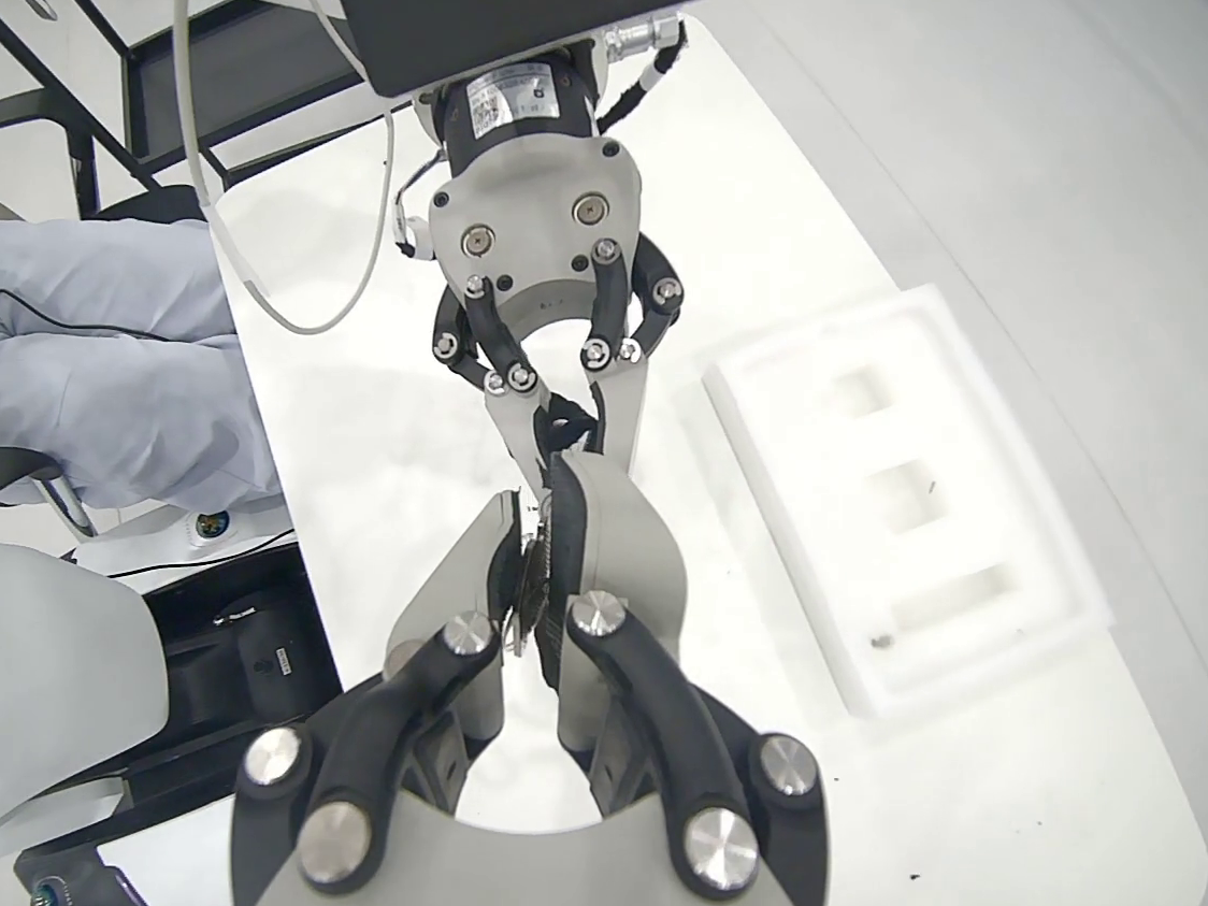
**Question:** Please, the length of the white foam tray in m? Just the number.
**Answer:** 0.306

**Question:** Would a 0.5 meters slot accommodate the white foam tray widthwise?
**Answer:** Yes.

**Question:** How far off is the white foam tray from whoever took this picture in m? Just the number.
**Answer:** 0.403

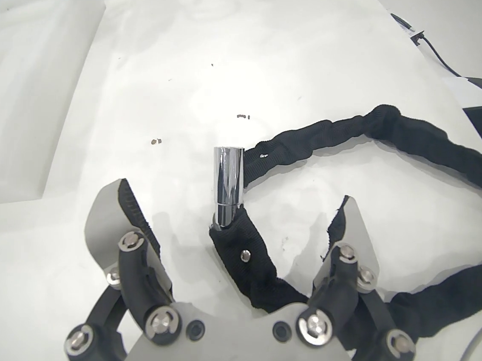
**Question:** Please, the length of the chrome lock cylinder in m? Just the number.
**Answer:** 0.047

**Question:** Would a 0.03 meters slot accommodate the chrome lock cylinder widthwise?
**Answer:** Yes.

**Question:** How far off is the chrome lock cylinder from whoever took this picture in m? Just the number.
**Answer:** 0.120

